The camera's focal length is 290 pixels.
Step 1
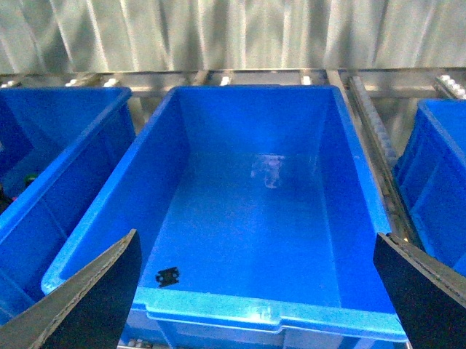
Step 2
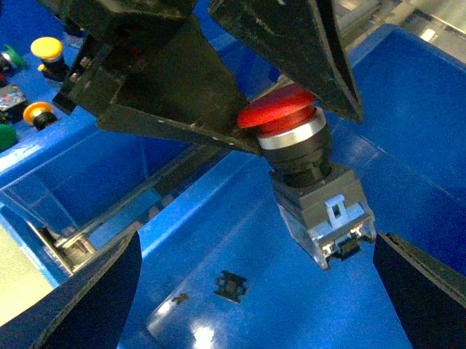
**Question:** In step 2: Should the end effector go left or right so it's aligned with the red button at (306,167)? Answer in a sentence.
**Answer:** Relative to my fingers, the red button at (306,167) is on my right.

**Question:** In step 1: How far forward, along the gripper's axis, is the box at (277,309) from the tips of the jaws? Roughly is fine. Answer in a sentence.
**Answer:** The approach-axis offset between the TCP and the box at (277,309) is 0.08 m.

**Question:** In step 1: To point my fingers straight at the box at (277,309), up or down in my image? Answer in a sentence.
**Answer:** For the fingers to point right at the box at (277,309), the wrist-cam view says move down.

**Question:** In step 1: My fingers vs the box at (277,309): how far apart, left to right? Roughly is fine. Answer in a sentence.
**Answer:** To be in line with the box at (277,309), the fingertips should slide 0.03 m to the right.

